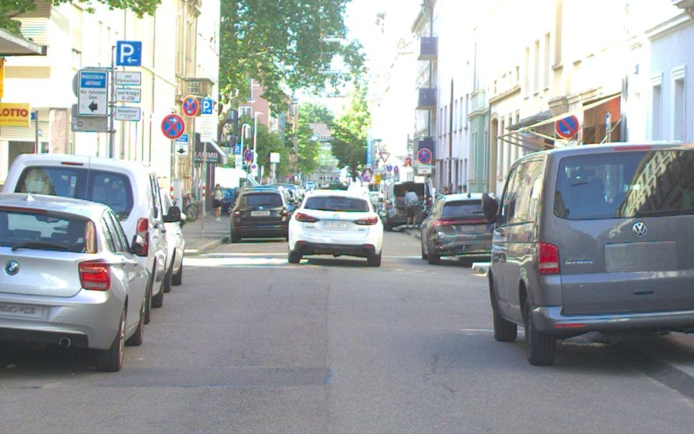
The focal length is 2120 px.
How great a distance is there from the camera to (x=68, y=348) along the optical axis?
17.6 metres

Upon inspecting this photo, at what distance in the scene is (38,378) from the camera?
17.4 meters

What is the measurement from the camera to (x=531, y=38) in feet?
226

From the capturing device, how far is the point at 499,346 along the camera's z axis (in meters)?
21.0

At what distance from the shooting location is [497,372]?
1835cm

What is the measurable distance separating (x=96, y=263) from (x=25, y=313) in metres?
0.70

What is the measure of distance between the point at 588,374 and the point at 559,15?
40.7m

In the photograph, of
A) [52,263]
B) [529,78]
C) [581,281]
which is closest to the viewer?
[52,263]

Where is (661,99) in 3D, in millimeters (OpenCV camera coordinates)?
(6023, -2237, 40388)

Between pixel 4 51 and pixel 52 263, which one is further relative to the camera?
pixel 4 51

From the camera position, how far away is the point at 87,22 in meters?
47.9

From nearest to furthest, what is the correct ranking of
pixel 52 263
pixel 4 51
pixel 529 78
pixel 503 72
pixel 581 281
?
pixel 52 263, pixel 581 281, pixel 4 51, pixel 529 78, pixel 503 72

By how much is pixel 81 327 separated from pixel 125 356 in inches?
23.9

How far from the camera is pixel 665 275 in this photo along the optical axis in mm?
18306

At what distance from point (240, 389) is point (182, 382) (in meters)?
0.66

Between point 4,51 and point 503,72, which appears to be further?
point 503,72

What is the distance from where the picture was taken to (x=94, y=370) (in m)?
18.0

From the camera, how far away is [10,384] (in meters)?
17.1

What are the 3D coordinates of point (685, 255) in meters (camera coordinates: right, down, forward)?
(2.94, 0.33, 18.30)

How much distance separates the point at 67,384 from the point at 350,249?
23469mm

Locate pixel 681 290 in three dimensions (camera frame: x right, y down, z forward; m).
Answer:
(2.89, 0.63, 18.26)

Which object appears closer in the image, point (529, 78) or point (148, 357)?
point (148, 357)

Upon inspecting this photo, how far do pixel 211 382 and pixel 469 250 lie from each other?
27174 mm
